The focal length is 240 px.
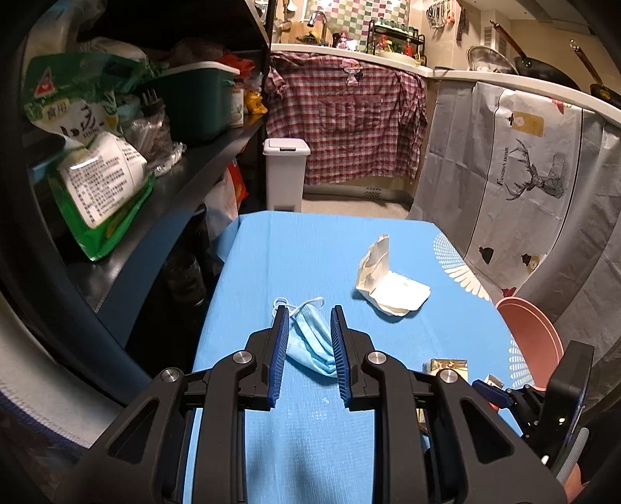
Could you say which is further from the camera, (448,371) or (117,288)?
(117,288)

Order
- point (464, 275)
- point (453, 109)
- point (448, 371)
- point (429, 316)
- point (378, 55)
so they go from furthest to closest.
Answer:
point (378, 55) > point (453, 109) > point (464, 275) > point (429, 316) > point (448, 371)

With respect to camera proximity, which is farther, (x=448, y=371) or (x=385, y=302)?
(x=385, y=302)

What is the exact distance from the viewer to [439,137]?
908mm

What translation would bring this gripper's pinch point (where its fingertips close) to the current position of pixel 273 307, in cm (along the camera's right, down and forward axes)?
(-5.0, 3.9, 18.1)

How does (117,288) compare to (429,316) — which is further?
(429,316)

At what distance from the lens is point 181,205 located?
22.8 centimetres

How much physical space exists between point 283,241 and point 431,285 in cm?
27.7

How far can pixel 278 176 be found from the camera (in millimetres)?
974

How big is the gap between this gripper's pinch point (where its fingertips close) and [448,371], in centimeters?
8.1

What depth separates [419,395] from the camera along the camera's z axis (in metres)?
0.07

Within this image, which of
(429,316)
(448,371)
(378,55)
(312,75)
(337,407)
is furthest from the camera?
(378,55)

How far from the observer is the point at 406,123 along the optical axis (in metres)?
1.01

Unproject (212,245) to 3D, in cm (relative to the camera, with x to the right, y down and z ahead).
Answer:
(-25.0, -1.8, 57.1)

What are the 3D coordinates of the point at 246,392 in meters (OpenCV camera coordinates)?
(-0.021, 0.045, 0.065)

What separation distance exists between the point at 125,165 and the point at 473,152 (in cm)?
95.8

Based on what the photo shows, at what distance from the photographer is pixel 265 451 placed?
16.4cm

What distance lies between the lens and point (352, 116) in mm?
1019

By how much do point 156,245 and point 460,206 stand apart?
96.4cm

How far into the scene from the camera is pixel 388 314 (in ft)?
1.02

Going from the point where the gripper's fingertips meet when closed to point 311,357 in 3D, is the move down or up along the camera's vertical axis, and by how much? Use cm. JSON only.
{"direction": "down", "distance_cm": 8.0}

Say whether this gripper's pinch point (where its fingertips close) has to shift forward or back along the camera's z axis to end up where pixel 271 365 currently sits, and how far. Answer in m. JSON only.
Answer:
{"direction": "back", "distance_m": 0.052}

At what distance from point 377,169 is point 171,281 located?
111.6 centimetres

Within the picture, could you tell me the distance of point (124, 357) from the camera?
11.8 centimetres

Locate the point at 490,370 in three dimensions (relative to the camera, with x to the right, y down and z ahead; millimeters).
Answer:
(257, 168, 238)

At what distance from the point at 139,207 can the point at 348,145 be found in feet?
3.62

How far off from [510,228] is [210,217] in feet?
2.75
